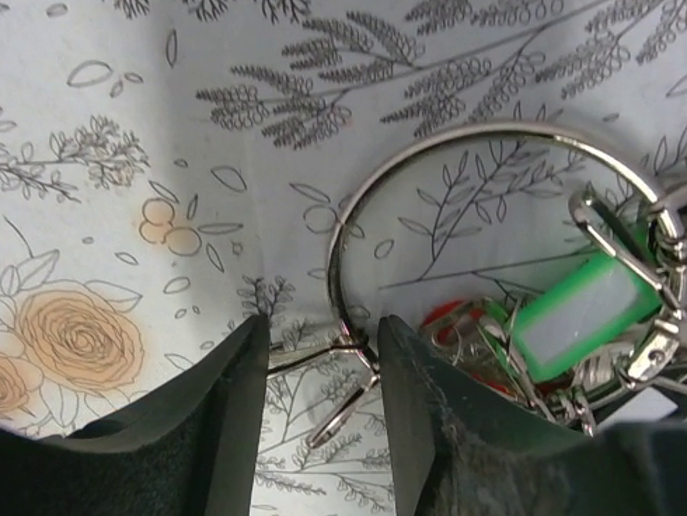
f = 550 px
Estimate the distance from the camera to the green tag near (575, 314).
About 136 millimetres
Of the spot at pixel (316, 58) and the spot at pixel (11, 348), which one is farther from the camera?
The spot at pixel (11, 348)
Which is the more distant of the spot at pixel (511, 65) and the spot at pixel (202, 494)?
The spot at pixel (511, 65)
